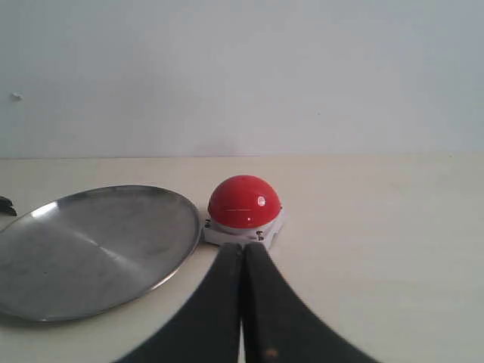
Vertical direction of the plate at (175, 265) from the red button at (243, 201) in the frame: down
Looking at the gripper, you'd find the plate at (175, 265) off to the left in this shot.
